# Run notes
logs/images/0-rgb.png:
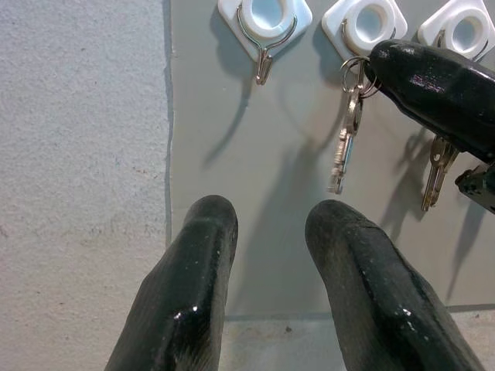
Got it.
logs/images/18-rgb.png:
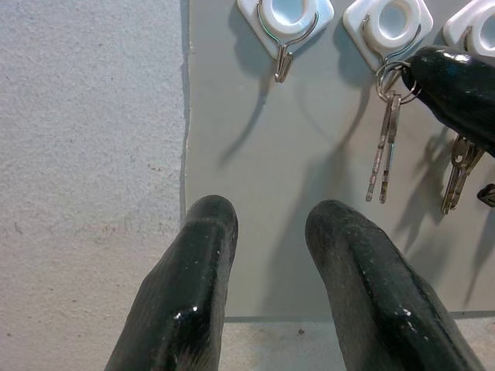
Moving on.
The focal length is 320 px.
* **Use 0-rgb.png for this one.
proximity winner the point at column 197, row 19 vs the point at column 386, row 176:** the point at column 197, row 19
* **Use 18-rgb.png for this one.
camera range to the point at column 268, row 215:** 20.7 centimetres
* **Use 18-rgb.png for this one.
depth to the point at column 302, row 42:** 17.9 centimetres
